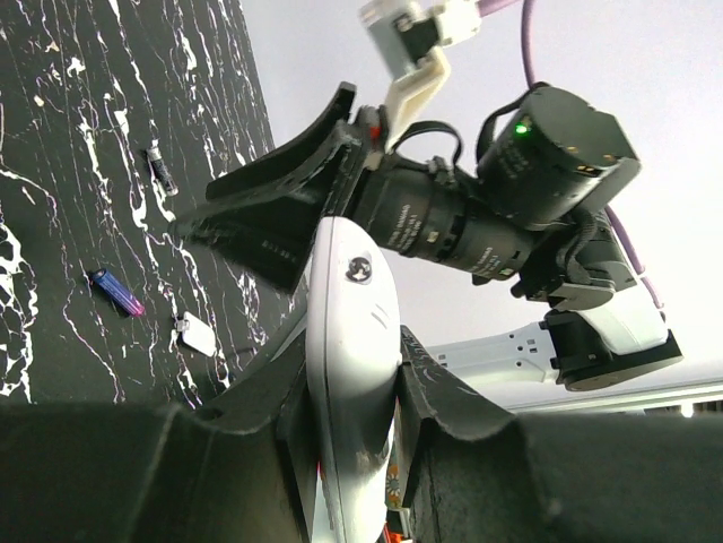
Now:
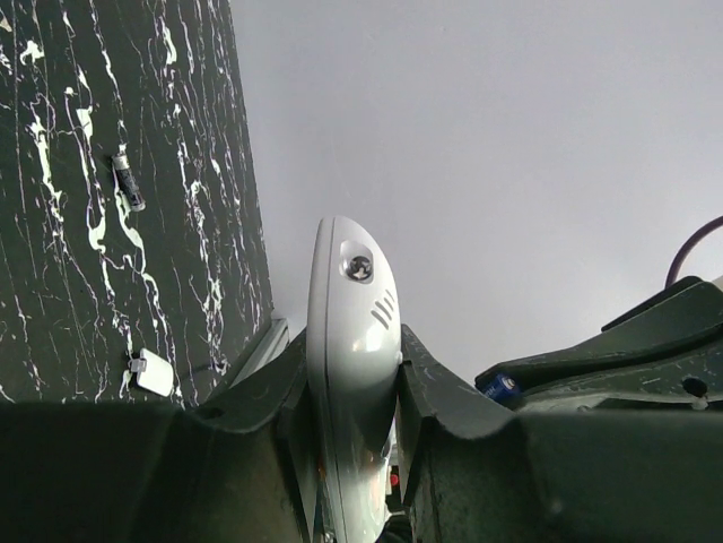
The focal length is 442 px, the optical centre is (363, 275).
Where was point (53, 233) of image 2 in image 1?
[104, 212]
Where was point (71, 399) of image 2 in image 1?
[129, 348]
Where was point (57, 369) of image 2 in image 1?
[116, 321]
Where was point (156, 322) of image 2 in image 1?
[196, 292]
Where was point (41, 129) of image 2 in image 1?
[88, 128]
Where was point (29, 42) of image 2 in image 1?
[73, 58]
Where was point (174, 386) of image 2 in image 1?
[217, 349]
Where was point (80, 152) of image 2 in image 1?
[120, 146]
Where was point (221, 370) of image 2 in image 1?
[260, 341]
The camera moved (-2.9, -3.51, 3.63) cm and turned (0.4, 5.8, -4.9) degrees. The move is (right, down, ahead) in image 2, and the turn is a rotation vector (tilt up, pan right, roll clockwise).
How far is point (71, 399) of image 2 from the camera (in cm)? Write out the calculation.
In image 1: (129, 348)
Lens distortion: small
Without the rotation = (129, 348) rotated by (-0.4, -5.8, 4.9) degrees = (62, 332)
Parallax in y = 332 - 399 = -67 px
Pixels from centre = 332 - 275 = 57 px
Depth = (focal length * move down - pixels from centre * move ahead) / parallax = (442 * (-3.51) - 57 * 3.63) / (-67) = (-1551.42 - 206.91) / (-67) = -1758.33 / (-67) = 26.2 cm
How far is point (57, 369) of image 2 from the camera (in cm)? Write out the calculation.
In image 1: (116, 321)
Lens distortion: small
Without the rotation = (116, 321) rotated by (-0.4, -5.8, 4.9) degrees = (50, 303)
Parallax in y = 303 - 369 = -66 px
Pixels from centre = 303 - 275 = 28 px
Depth = (focal length * move down - pixels from centre * move ahead) / parallax = (442 * (-3.51) - 28 * 3.63) / (-66) = (-1551.42 - 101.64) / (-66) = -1653.06 / (-66) = 25.0 cm
